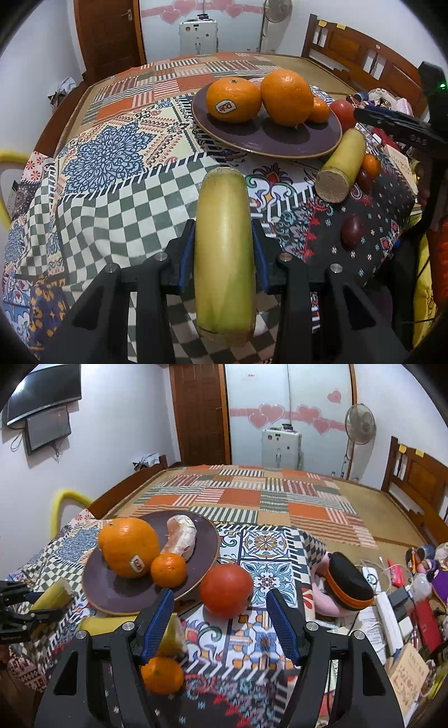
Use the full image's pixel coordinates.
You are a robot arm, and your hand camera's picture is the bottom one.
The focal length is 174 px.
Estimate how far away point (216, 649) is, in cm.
13.3
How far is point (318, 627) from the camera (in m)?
0.069
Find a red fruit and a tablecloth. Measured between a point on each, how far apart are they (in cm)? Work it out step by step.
Red fruit: at (226, 590), depth ~ 13.6 cm
Tablecloth: at (238, 694), depth ~ 10.1 cm
Gap in the image plane ~ 8.2 cm
Depth gap = 13.6 - 10.1 = 3.5 cm
Distance = sqrt(gap in the image plane**2 + depth gap**2) = sqrt(8.2**2 + 3.5**2) = 8.9 cm
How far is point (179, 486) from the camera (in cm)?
92.5
